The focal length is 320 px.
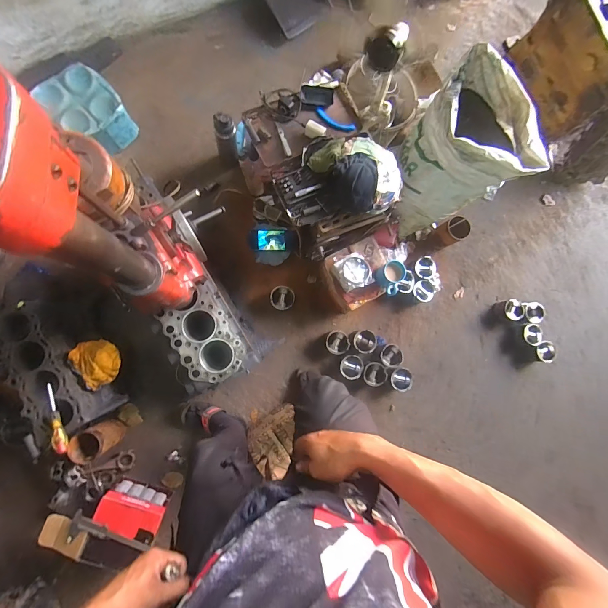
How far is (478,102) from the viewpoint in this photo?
116.4cm

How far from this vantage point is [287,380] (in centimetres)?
129.5

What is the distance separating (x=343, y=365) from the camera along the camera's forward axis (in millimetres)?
1263

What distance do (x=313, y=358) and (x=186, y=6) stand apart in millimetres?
1542

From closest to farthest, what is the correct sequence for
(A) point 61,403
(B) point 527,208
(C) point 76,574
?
(A) point 61,403
(C) point 76,574
(B) point 527,208

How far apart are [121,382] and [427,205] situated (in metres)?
1.354

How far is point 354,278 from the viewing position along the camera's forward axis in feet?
3.658

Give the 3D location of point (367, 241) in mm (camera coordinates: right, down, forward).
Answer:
(242, -240, 1213)

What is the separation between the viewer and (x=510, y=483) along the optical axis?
4.504 feet

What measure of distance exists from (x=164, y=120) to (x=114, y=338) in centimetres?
89.7

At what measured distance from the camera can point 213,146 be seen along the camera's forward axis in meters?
1.324

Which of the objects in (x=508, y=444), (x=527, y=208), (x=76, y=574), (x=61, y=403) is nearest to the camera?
(x=61, y=403)

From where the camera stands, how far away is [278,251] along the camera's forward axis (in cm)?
113.1

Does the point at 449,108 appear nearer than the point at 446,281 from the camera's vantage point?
Yes

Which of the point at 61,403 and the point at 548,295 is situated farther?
the point at 548,295

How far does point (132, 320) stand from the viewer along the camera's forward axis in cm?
119.9

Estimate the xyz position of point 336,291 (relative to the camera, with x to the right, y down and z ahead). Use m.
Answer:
(0.123, -0.049, 1.211)

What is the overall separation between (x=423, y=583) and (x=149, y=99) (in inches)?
65.90

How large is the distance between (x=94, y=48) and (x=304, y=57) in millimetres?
844

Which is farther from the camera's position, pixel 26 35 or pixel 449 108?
pixel 26 35

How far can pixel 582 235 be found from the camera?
5.246ft

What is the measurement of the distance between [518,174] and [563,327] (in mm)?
917

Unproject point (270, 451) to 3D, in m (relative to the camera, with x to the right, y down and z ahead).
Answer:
(-0.112, 0.501, 1.080)
